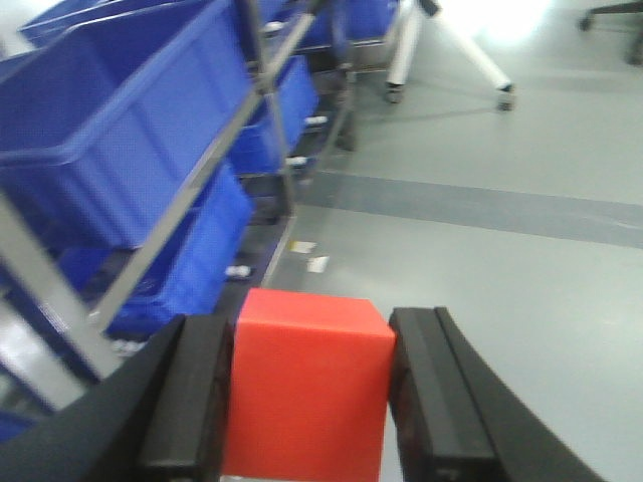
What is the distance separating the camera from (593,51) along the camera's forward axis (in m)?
2.188

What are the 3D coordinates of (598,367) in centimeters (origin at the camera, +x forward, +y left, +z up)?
(115.0, -66.5, -34.0)

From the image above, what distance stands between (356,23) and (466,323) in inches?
43.26

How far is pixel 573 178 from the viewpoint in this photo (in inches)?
63.49

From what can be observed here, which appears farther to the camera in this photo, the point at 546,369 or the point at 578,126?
the point at 578,126

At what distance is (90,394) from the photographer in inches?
3.25

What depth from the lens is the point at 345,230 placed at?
157.4cm

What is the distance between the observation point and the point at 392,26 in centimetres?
185.2

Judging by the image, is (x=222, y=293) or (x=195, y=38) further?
(x=222, y=293)

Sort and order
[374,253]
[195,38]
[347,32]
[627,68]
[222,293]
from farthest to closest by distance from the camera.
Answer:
[627,68], [347,32], [374,253], [222,293], [195,38]

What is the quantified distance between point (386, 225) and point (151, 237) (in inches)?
39.20

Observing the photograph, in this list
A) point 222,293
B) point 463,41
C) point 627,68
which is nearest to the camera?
point 222,293

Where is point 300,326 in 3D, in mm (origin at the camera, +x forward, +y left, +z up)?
(105, 2, -23)

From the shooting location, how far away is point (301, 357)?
10.5cm

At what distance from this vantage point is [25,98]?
0.869 meters

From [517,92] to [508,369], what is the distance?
126.9 cm

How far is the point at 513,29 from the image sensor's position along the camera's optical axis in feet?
8.051

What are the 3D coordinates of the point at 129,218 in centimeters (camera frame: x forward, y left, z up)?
(64.6, 23.4, 0.2)

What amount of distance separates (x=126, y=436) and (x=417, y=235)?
4.892 feet

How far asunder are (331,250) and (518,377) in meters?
0.616

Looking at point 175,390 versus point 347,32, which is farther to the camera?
point 347,32

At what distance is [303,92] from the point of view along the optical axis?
1.573 m

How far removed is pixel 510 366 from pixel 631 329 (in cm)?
31.3
